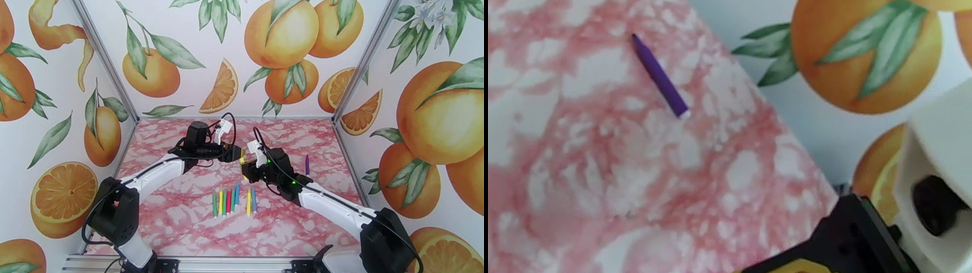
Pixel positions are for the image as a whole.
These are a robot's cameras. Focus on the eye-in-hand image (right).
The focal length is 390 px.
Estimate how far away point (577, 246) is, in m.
0.30
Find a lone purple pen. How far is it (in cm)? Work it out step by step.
Location: (659, 76)
Edges: (631, 34), (684, 114)
Apparent size = √((684 - 631)² + (114 - 34)²) = 96 px
Real size ≈ 11.9 cm
Distance from the camera = focal length × real size / apparent size = 390 × 11.9 / 96 = 48.3 cm
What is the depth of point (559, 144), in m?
0.34
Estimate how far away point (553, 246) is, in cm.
28.5
